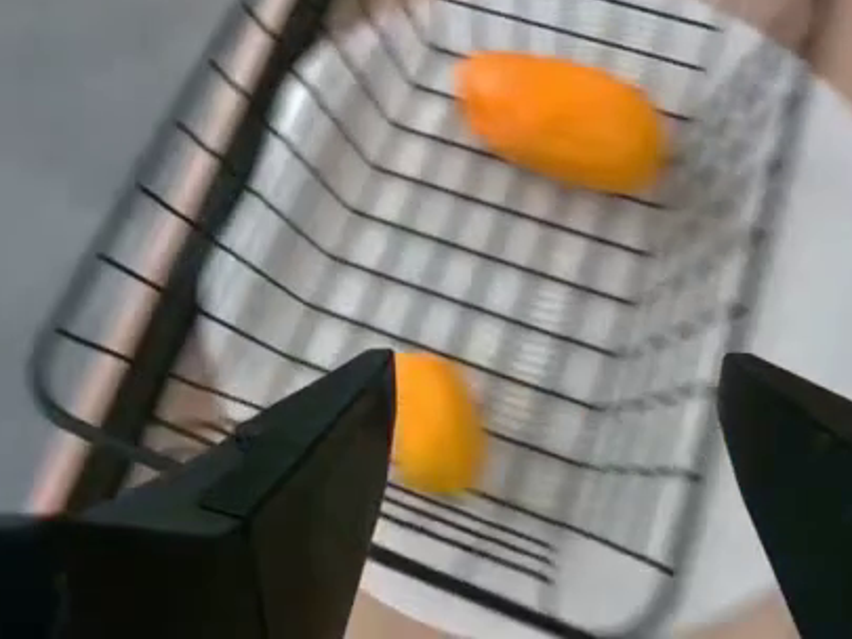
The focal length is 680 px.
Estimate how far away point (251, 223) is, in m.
0.370
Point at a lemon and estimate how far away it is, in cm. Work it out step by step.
Pixel: (436, 429)
Opposite edges: (437, 493), (440, 358)
Span in the image = sqrt((440 - 437)**2 + (493 - 358)**2) = 135 px
Actual span ~ 5.9 cm
Distance = focal length * actual span / span in the image = 680 * 5.9 / 135 = 29.7 cm
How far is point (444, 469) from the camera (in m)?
0.300
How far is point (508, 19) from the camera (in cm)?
42.1
